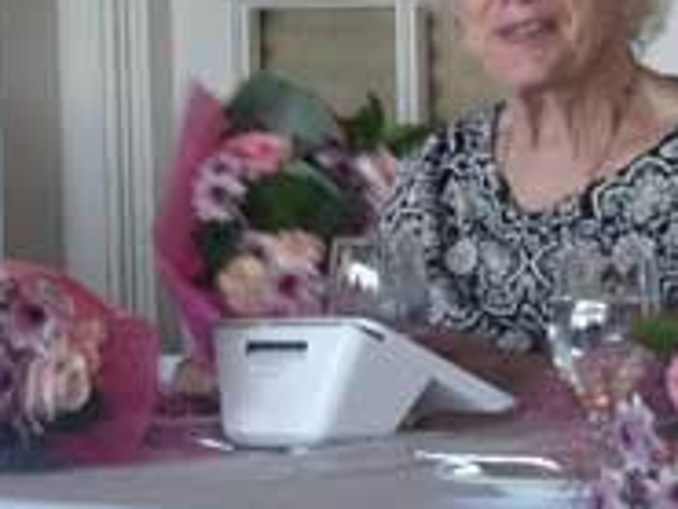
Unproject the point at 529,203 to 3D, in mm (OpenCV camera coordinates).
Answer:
(174, -47, 3185)

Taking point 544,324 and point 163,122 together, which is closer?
point 544,324

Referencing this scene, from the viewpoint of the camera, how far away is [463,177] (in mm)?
3230

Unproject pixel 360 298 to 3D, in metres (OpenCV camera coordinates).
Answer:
(0.02, 0.03, 2.61)

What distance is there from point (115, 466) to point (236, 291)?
0.33 meters

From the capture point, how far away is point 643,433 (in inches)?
77.5

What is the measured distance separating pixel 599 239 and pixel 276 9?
4.43 feet

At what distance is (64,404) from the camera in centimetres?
241

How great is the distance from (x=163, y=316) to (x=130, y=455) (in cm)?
198

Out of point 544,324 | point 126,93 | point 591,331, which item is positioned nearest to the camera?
point 591,331

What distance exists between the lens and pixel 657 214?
10.2ft

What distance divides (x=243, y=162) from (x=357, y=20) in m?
1.64

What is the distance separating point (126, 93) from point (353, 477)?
218 centimetres

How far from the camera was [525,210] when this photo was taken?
10.4 feet

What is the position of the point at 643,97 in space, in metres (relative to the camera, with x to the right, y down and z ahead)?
(0.28, -0.15, 3.23)

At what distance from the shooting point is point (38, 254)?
4524 mm

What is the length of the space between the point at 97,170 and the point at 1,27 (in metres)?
0.22

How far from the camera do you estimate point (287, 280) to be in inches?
107

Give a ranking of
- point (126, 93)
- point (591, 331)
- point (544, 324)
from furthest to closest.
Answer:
point (126, 93) → point (544, 324) → point (591, 331)

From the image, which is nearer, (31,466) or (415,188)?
(31,466)

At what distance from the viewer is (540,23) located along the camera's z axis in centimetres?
315

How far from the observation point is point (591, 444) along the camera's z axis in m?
2.14

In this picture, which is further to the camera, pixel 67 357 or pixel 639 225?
pixel 639 225
